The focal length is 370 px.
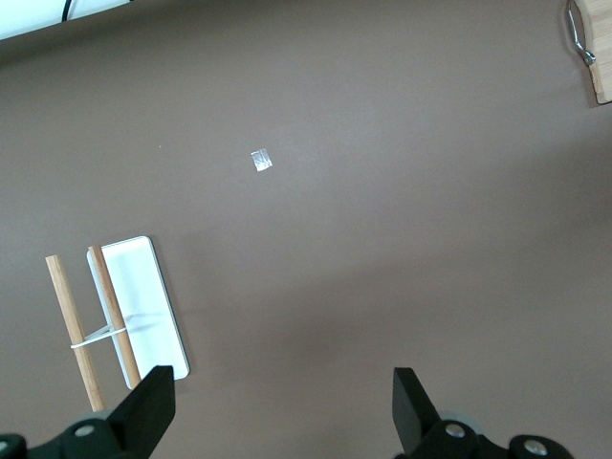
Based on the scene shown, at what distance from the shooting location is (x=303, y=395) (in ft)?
1.972

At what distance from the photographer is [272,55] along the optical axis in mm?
563

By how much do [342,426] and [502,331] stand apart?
0.298 meters

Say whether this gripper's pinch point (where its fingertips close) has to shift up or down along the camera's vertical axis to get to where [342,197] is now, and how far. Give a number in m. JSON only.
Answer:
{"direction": "up", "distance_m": 0.118}

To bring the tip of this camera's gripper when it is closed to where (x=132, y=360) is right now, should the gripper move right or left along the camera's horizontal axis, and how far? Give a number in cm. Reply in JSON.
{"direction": "left", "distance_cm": 23.1}

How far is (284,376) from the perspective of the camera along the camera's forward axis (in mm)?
600

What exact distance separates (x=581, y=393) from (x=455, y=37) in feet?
1.937

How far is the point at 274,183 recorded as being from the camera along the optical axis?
577 mm

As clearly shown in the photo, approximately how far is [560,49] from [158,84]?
613 millimetres

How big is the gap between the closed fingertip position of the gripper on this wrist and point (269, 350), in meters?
0.454

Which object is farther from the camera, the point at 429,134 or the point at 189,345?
the point at 189,345

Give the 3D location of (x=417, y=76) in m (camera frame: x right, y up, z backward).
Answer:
(0.164, 0.238, -0.559)

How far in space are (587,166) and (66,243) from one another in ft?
2.714

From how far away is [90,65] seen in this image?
573 millimetres

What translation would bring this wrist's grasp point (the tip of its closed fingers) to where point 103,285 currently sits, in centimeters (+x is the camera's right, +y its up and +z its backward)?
(-26.4, -0.7, -32.8)

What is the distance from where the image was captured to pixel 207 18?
562mm

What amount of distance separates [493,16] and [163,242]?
24.09 inches

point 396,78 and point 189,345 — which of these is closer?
point 396,78

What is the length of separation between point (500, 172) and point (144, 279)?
58.0 centimetres

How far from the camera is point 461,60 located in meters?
0.555

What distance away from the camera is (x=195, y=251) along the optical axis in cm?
58.9

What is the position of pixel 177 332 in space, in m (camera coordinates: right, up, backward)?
(-0.212, -0.159, -0.595)

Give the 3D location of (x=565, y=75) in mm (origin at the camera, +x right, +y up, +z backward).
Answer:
(386, 238, -552)

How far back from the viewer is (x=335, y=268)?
58.4cm
